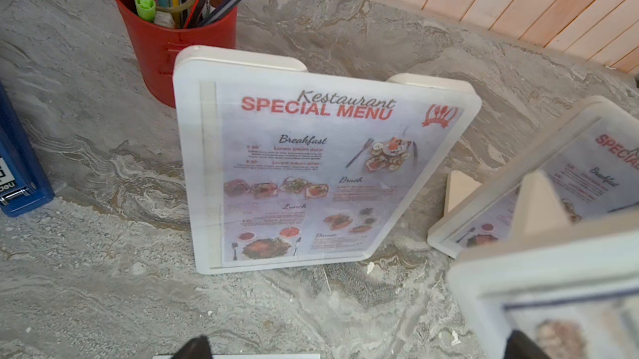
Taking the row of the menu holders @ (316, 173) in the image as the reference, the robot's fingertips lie below it.
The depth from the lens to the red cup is 0.27m.
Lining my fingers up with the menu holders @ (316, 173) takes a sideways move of 0.03m left.
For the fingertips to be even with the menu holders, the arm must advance 0.13m.
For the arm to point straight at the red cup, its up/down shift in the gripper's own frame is 0.04m up.
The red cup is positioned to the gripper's left.
